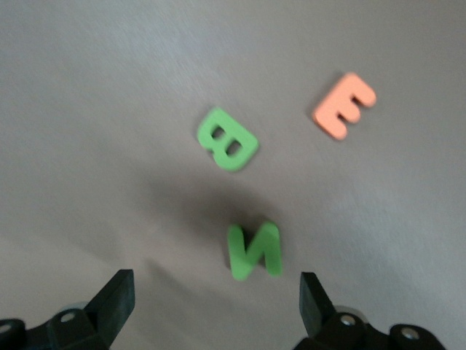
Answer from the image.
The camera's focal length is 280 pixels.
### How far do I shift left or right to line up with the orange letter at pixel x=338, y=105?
It comes to 2.6 inches to the right.

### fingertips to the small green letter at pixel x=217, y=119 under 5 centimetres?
no

